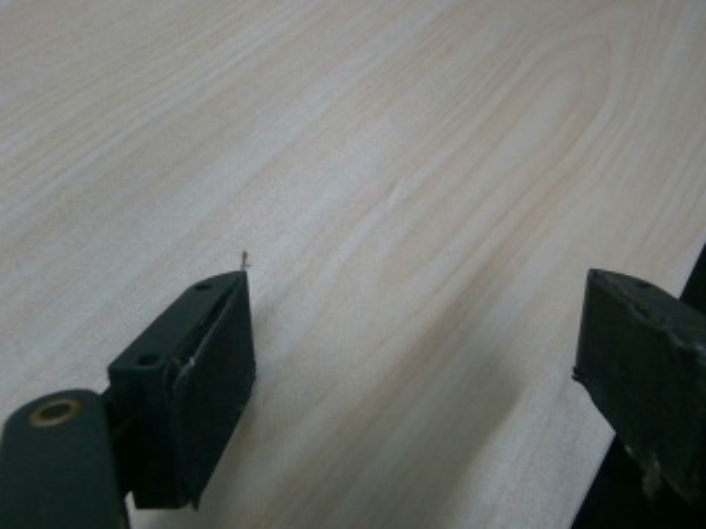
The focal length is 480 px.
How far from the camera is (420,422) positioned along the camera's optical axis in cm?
10.8

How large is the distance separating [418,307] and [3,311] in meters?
0.09

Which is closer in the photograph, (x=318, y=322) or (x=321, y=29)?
(x=318, y=322)

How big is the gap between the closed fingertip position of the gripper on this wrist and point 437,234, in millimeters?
22

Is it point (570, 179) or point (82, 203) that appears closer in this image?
point (82, 203)

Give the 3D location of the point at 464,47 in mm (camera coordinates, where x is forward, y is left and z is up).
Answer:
(155, -37, 71)

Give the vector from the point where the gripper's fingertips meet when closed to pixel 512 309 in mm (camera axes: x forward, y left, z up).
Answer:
(9, -26, -4)

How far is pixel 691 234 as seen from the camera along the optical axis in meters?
0.14

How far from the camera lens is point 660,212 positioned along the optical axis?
0.14 metres

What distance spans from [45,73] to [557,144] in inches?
5.68

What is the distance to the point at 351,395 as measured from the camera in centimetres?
10.8

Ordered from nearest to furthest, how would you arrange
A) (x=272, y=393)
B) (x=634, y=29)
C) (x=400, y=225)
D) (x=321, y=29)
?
(x=272, y=393), (x=400, y=225), (x=321, y=29), (x=634, y=29)

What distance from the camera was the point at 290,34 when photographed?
14.5cm

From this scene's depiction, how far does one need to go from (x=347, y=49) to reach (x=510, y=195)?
0.07 meters

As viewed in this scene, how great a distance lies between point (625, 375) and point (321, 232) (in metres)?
0.07

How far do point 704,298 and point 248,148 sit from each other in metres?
0.36

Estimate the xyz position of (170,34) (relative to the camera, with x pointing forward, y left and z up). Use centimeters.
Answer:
(13.8, 5.1, 6.5)

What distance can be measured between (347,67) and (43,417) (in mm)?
119

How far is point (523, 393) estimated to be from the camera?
0.375 ft

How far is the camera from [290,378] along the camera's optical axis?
10.7 cm

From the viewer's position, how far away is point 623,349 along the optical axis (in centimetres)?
7.7

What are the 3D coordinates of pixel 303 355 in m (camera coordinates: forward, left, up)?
(0.110, 0.011, -0.021)

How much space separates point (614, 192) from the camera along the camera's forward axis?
0.466 ft

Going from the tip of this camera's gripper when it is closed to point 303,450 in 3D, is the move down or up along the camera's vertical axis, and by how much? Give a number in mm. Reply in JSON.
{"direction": "down", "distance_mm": 32}

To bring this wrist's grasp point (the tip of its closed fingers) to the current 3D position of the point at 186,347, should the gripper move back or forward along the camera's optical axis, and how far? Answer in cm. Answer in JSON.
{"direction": "back", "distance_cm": 4.4}

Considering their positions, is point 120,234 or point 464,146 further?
point 464,146

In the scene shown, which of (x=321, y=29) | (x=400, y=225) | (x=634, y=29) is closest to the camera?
(x=400, y=225)
